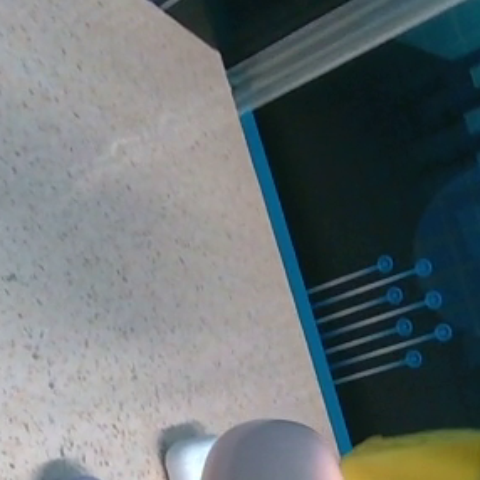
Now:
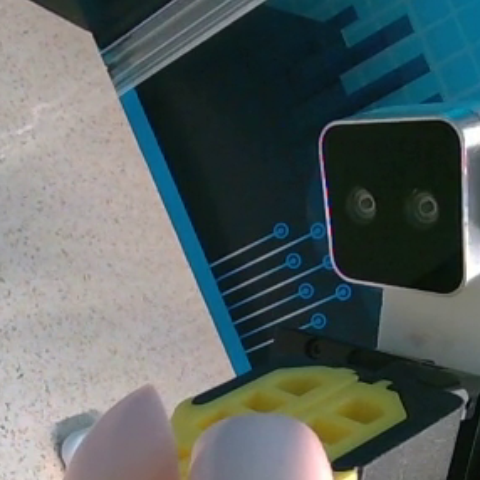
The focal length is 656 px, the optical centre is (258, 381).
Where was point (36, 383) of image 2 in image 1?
[147, 386]
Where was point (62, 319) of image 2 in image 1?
[175, 326]
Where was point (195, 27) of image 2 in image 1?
[321, 56]
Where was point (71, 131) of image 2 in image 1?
[195, 144]
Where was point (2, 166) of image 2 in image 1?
[134, 170]
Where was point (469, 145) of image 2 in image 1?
moved
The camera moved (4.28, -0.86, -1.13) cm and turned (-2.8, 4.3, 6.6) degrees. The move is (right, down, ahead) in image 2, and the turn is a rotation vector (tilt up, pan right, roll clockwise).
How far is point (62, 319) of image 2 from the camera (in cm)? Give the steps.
Same point in image 1: (175, 326)
Lens distortion: small
Corrected for the turn = (175, 326) rotated by (2.8, -4.3, -6.6) degrees = (116, 306)
Shift in x = 116 - 62 = 54 px
Pixels from centre = 116 - 258 = -142 px
Depth = (focal length × move right - pixels from centre × move ahead) / shift = (656 × 4.28 - (-142) × (-1.13)) / 54 = (2807.68 - 160.46) / 54 = 2647.22 / 54 = 49.0 cm
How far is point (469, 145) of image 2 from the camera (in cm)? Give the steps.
Same point in image 1: it moved, so can't triangulate
Estimated depth ≈ 14.0 cm
